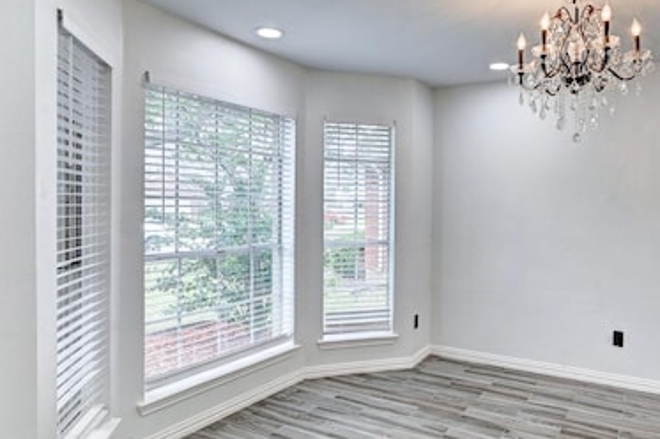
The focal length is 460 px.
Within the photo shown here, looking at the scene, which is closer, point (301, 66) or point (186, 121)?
point (186, 121)

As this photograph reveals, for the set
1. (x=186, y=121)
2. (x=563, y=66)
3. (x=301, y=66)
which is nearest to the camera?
(x=563, y=66)

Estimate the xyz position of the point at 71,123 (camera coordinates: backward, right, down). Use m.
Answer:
(-2.33, -1.15, -0.44)

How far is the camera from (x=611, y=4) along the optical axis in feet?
7.62

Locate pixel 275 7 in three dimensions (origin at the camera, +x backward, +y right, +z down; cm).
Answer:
(-269, -29, -121)

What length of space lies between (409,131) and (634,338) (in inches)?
101

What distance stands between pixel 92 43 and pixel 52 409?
1.60 m

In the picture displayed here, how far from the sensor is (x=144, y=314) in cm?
292

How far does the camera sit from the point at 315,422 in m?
3.21

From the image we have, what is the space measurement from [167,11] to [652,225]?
3705mm

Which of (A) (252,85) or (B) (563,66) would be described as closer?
(B) (563,66)

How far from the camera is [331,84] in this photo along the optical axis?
3.96 meters

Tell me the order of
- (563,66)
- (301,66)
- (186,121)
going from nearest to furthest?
1. (563,66)
2. (186,121)
3. (301,66)

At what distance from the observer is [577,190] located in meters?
3.58

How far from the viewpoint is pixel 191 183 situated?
312cm

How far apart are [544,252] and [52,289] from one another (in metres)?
3.42

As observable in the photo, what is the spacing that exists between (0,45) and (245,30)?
1589mm

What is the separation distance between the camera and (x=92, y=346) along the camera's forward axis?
256cm

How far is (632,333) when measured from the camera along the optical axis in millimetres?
3355

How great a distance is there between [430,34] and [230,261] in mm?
2066

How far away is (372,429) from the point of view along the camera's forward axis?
306 centimetres

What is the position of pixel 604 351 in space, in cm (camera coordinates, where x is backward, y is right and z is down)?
(-350, 227, 109)
